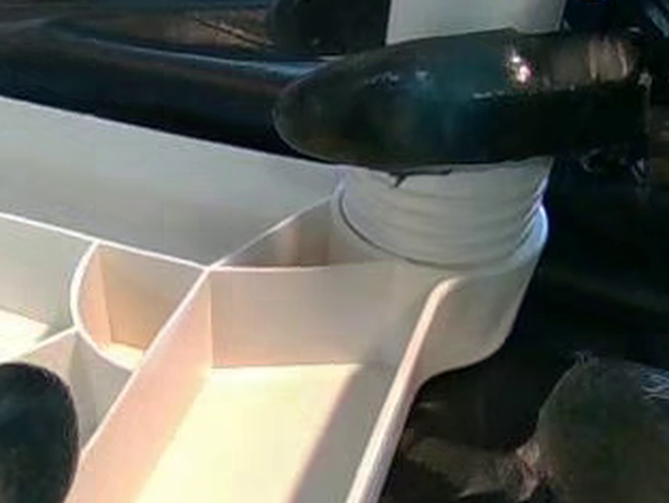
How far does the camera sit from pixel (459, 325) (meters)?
about 0.209 meters

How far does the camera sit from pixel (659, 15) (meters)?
about 0.164 meters

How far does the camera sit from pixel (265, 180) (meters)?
about 0.230 meters

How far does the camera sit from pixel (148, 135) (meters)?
about 0.238 meters

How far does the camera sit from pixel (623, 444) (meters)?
about 0.089 meters

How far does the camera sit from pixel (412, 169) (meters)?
about 0.175 meters

